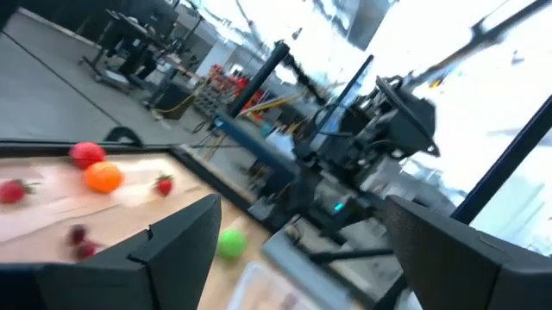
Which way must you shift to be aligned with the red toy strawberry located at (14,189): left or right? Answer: left
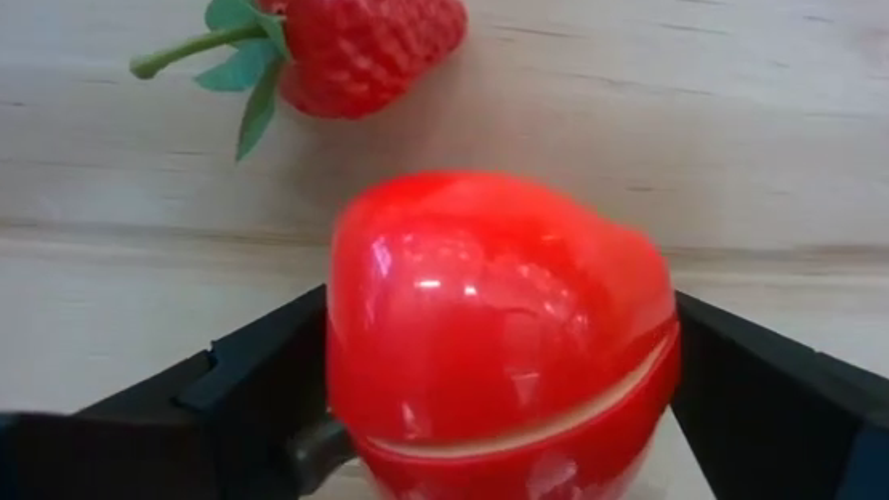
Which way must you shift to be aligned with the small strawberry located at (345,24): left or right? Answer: left
